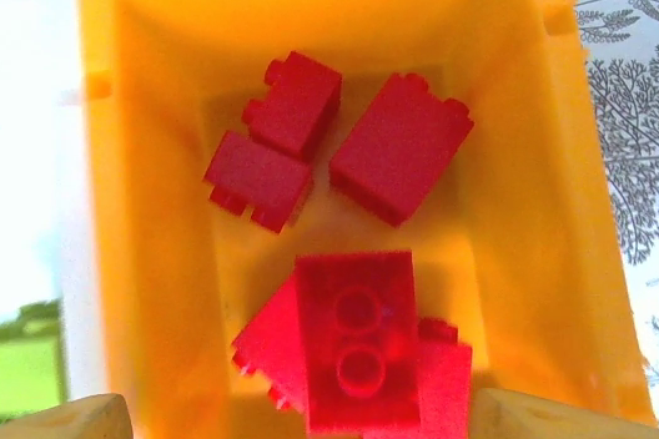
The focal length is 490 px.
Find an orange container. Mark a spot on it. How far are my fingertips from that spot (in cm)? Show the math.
Where the fingertips would meet: pixel (300, 414), depth ≈ 9.3 cm
Orange container: pixel (467, 8), depth ≈ 14.1 cm
Forward = object depth - fingertip depth = 14.1 - 9.3 = 4.8 cm
Right of the fingertips ≈ 4.9 cm
Down from the fingertips ≈ -10.0 cm
Total distance = √(forward² + right² + down²) = √(4.8² + 4.9² + (-10.0)²) = 12.1 cm
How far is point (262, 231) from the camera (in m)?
0.189
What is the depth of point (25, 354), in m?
0.130
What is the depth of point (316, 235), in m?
0.188
